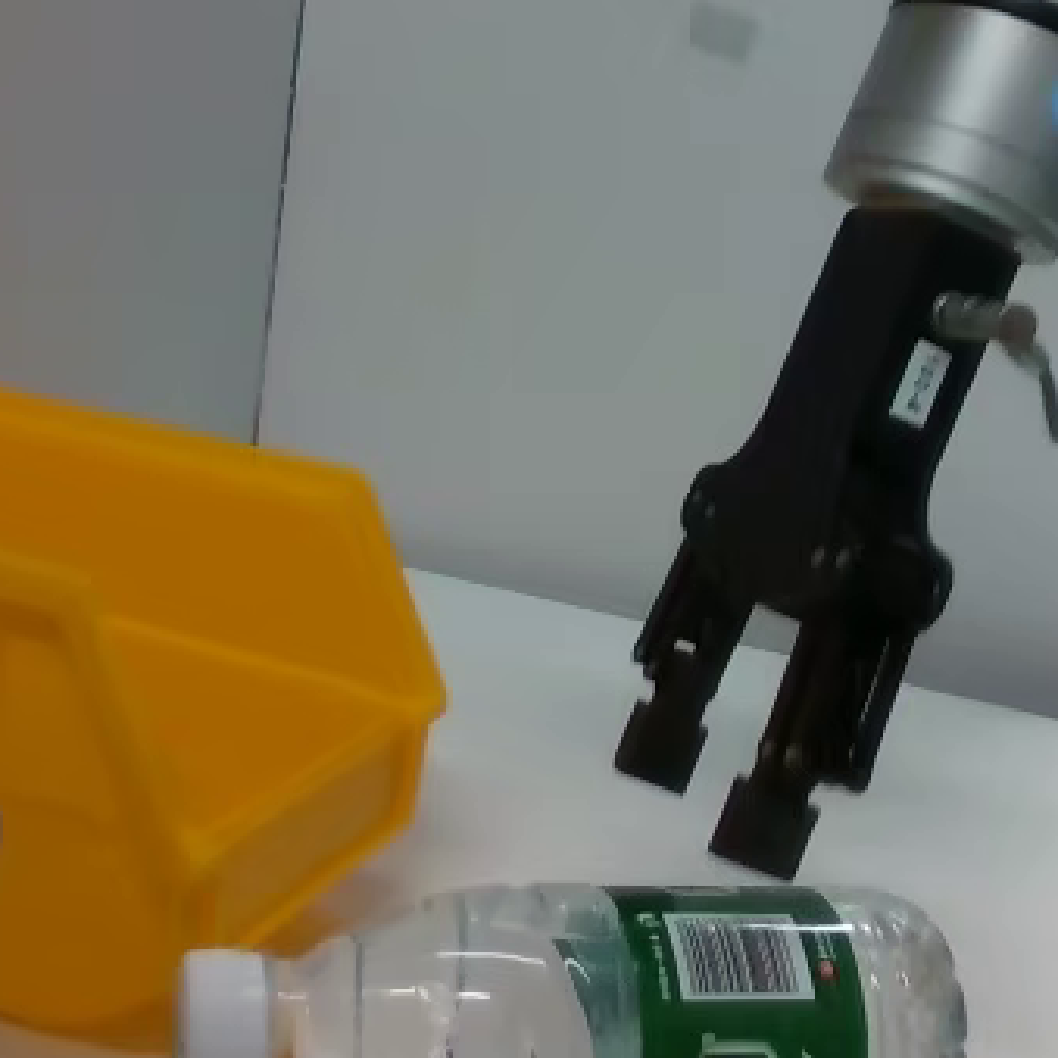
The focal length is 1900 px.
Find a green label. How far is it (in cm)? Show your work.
Location: (750, 997)
Edges: (638, 990), (859, 990)
Apparent size = 859 - 638 = 221 px
Real size ≈ 5.1 cm
Distance = focal length * real size / apparent size = 1900 * 5.1 / 221 = 43.8 cm
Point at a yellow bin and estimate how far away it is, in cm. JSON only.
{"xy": [154, 625], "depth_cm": 57.1}
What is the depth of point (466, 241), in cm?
88.3
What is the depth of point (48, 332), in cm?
73.5
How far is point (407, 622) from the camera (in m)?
0.54
